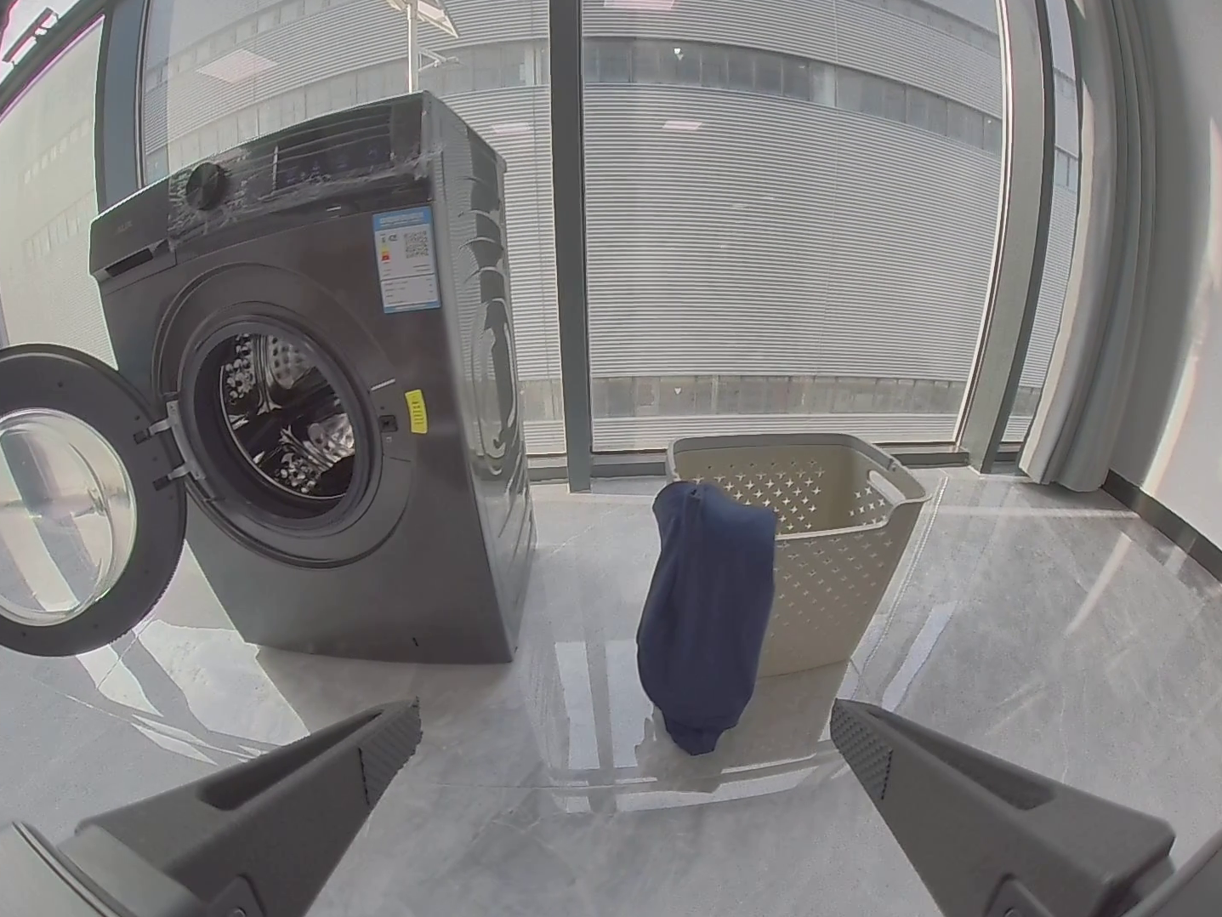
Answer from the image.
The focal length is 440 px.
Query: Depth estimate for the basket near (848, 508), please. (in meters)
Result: 0.775 m.
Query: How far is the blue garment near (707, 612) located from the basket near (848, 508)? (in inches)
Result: roughly 16.7 in
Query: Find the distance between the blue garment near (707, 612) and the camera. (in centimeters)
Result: About 52.9 cm.
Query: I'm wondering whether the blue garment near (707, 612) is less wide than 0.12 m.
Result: no
